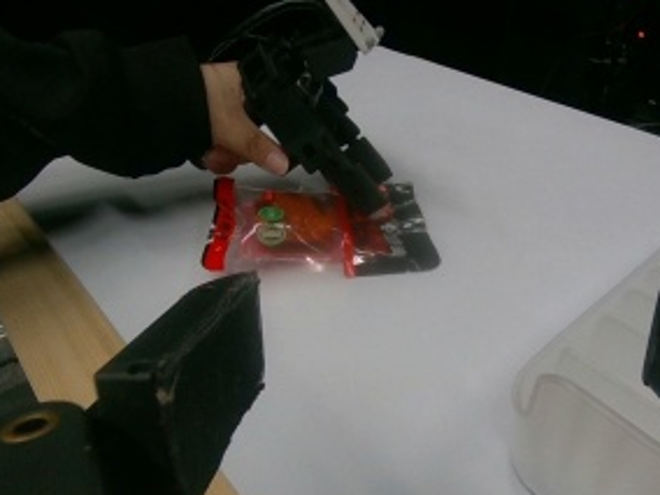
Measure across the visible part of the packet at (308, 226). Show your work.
Actual size ≈ 15.2 cm
Edges: (213, 223), (427, 231)
Apparent size = √((427 − 213)² + (231 − 223)²) = 214 px
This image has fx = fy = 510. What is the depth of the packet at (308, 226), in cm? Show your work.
Depth = focal length × actual size ÷ apparent size = 510 × 15.2 ÷ 214 = 36.2 cm
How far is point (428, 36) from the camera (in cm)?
152.2
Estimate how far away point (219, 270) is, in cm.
34.0
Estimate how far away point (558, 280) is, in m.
0.340
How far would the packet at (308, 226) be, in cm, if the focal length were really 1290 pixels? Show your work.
Depth = focal length × actual size ÷ apparent size = 1290 × 15.2 ÷ 214 = 91.6 cm
